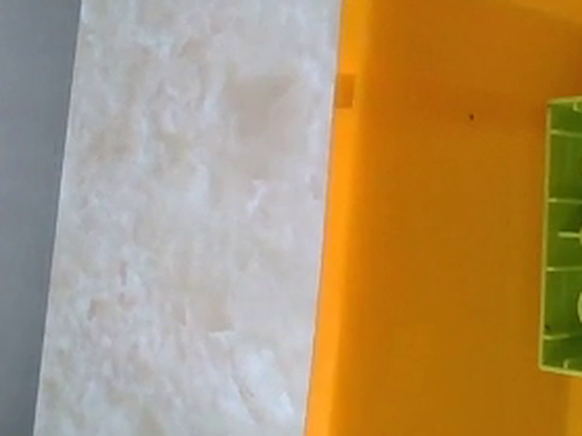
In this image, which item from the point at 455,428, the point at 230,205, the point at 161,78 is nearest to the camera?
the point at 455,428

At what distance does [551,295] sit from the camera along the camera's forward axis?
0.619 ft

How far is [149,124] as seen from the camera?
0.43 m

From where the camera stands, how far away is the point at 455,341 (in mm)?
185

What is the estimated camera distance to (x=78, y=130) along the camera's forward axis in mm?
513

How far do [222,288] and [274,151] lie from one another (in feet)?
0.23

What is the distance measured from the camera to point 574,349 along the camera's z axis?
0.18 meters

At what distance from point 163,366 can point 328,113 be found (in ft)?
0.56

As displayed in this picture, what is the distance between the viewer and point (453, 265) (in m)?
0.18

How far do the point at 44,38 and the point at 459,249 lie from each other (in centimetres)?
46.2

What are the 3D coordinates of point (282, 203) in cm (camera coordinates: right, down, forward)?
(-0.3, -0.6, 32.7)

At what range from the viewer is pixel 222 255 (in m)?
0.36

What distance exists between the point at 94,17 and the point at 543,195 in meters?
0.37

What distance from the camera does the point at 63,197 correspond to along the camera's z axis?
1.738ft

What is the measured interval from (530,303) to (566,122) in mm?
45

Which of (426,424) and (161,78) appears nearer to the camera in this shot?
(426,424)

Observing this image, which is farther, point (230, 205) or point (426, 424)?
point (230, 205)

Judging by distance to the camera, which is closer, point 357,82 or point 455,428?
point 357,82

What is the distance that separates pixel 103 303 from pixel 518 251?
0.33 m

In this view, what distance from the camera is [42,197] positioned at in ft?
1.97

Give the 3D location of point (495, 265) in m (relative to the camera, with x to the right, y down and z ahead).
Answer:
(0.048, 0.011, 0.189)

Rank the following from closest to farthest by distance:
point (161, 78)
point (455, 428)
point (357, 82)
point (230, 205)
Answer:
1. point (357, 82)
2. point (455, 428)
3. point (230, 205)
4. point (161, 78)

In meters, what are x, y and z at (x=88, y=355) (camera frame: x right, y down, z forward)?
(-0.115, 0.079, 0.488)
